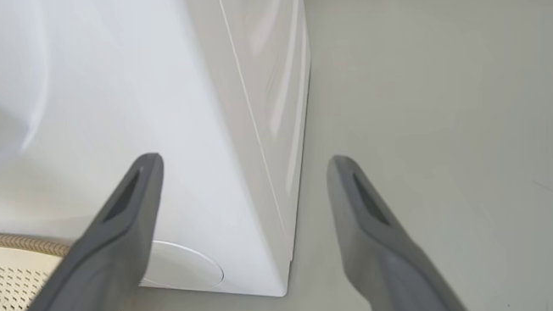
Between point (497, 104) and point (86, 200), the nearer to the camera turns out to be point (86, 200).
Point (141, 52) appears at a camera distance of 20.4 cm.
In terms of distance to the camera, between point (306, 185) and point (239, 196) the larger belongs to point (306, 185).
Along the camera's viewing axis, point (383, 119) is 56.2 cm out.
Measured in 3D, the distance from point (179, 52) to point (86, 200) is 18.3 cm.
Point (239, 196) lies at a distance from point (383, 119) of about 32.8 cm.
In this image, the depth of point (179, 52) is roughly 20.1 cm.
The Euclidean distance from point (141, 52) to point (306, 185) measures 32.9 cm.
